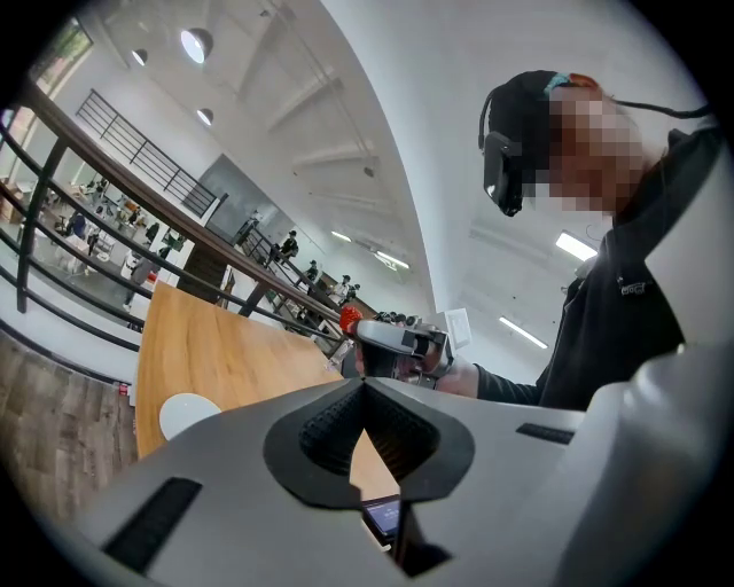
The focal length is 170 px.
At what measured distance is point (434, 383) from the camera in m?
0.233

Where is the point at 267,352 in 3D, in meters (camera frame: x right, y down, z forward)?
(-0.399, 0.232, 0.645)

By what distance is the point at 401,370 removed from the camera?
9.64 inches

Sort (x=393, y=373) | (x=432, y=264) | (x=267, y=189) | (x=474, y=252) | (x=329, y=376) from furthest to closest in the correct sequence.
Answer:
(x=267, y=189)
(x=474, y=252)
(x=432, y=264)
(x=329, y=376)
(x=393, y=373)

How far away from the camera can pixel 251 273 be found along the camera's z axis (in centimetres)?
72.7

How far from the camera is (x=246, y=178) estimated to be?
3.786 m

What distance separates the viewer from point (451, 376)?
0.817ft

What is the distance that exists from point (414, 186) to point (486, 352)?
150.59 inches

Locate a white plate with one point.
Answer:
(187, 414)

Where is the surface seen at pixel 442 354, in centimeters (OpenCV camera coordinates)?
(10.6, 8.0, 22.0)

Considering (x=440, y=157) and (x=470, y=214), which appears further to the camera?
(x=470, y=214)

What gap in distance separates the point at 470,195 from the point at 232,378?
8.474 feet

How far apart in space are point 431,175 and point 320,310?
136.5 centimetres

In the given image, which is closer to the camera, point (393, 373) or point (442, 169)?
point (393, 373)

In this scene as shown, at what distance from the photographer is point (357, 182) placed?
10.639ft

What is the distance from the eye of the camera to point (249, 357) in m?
0.531

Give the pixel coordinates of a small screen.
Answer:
[384,517]

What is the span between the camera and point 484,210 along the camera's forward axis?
1.909m

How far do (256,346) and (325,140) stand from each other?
382.7 centimetres
